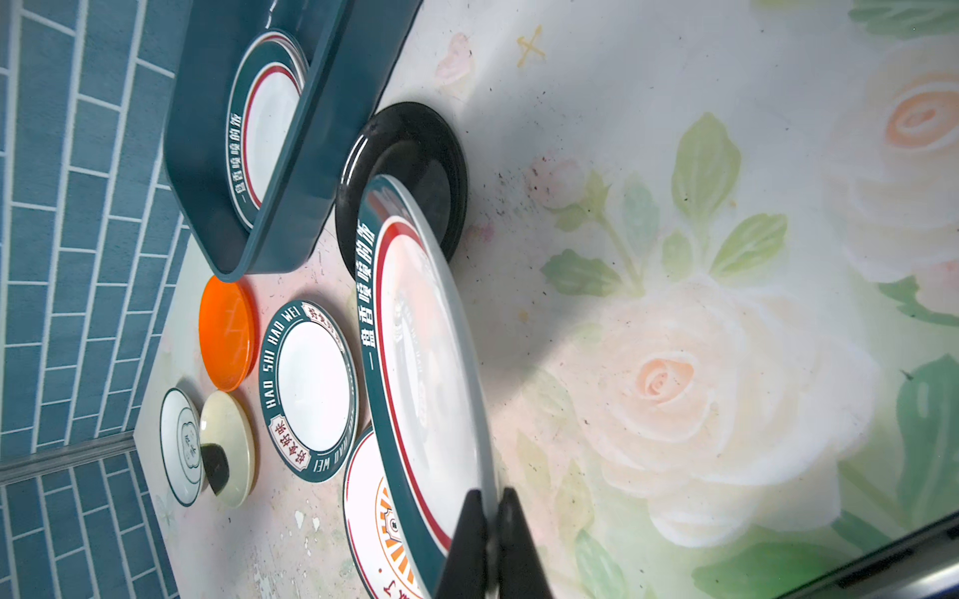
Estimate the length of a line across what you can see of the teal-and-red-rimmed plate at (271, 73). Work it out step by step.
Actual span ≈ 18.8 cm
Edge pixels: (231, 197), (285, 33)
Span in the image = sqrt((285 - 231)^2 + (197 - 33)^2) = 173 px
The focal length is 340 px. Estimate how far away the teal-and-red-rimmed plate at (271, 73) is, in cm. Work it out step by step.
Distance = focal length * actual span / span in the image = 340 * 18.8 / 173 = 36.9 cm
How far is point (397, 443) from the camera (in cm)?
20.4
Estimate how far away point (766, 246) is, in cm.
17.3
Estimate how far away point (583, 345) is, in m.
0.22
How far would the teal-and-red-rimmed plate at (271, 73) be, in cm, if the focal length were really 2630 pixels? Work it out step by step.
Distance = focal length * actual span / span in the image = 2630 * 18.8 / 173 = 285.8 cm
